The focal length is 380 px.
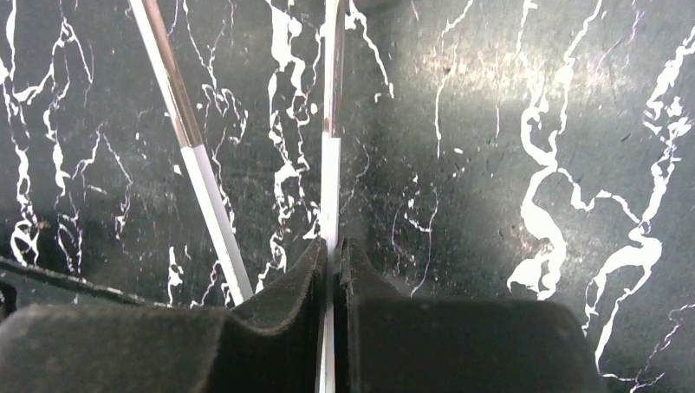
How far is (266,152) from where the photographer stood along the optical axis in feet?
0.71

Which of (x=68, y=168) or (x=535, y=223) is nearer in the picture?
(x=535, y=223)

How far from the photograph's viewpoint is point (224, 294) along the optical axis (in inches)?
9.52

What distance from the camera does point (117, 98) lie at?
239 mm

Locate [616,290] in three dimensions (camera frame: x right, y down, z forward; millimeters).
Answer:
(131, 46, 179)

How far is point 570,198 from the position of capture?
0.18 meters

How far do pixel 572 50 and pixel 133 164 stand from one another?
256 mm

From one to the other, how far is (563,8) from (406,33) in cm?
7.0

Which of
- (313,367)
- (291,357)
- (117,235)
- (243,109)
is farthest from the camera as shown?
(117,235)

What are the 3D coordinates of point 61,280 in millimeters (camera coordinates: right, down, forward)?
(-214, 63, 281)

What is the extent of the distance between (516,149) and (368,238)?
0.09m

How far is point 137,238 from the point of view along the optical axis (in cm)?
25.4

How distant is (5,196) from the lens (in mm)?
281

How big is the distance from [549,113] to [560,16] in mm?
42

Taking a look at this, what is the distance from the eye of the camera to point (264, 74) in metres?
0.21

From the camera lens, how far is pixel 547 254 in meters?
0.18

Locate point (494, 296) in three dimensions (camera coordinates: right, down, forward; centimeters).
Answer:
(7.8, 5.3, 19.7)

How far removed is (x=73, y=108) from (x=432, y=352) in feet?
0.97

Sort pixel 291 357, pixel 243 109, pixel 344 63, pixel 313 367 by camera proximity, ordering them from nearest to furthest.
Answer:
pixel 291 357 → pixel 313 367 → pixel 344 63 → pixel 243 109

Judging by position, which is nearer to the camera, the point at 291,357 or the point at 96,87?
the point at 291,357

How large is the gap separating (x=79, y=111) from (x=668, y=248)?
1.131ft

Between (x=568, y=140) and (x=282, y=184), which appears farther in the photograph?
(x=282, y=184)

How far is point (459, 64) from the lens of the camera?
0.18 metres
